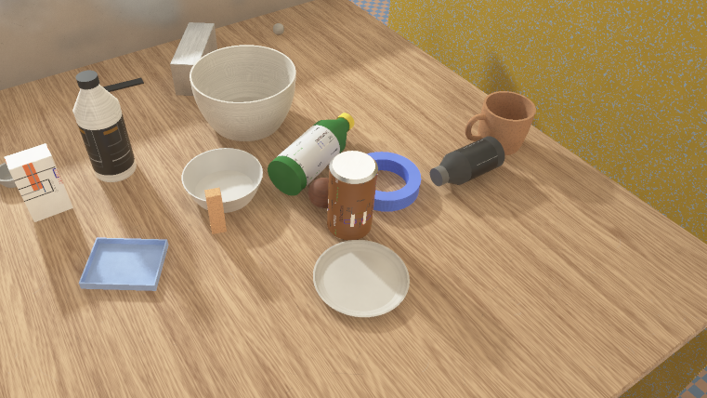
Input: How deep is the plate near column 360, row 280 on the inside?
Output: 0.3 inches
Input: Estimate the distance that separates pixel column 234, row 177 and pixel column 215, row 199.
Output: 5.4 inches
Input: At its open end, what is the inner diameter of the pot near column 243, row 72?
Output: 6.8 inches
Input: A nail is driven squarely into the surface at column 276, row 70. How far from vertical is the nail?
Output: 81°
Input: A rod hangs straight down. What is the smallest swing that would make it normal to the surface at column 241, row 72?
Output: 75°
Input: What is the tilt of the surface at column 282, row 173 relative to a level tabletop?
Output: 90°
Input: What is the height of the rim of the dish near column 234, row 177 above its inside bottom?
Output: 1.4 inches
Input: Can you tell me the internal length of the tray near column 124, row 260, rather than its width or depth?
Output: 3.9 inches
